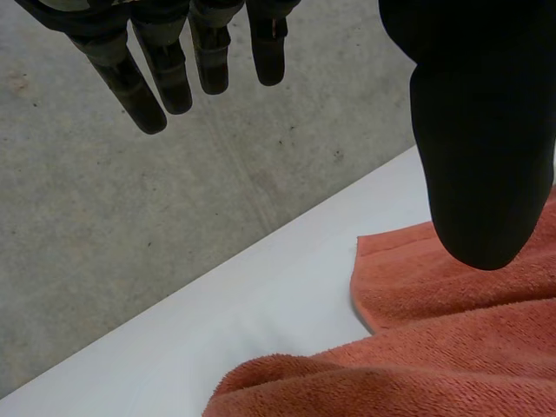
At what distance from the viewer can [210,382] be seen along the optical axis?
34.6cm

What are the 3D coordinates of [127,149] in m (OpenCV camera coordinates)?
(-0.255, -0.104, 0.570)

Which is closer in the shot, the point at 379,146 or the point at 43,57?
the point at 43,57

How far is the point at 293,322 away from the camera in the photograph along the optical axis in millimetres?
379

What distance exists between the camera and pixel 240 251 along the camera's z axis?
668 millimetres

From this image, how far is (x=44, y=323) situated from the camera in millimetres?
546

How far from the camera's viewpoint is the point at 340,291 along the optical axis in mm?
396

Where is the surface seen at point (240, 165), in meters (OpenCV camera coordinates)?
(-0.074, -0.088, 0.652)

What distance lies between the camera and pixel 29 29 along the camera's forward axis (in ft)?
1.65

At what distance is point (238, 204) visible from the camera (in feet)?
2.16

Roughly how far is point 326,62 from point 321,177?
0.780 feet

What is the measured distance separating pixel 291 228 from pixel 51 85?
460 millimetres

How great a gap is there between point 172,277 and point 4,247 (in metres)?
0.26

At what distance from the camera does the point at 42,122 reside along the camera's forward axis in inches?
20.47

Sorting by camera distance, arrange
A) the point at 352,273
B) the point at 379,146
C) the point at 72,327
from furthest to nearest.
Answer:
the point at 379,146 > the point at 72,327 > the point at 352,273

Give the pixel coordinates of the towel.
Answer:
(451, 330)

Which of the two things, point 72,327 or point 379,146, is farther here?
point 379,146

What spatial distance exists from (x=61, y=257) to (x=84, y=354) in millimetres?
161
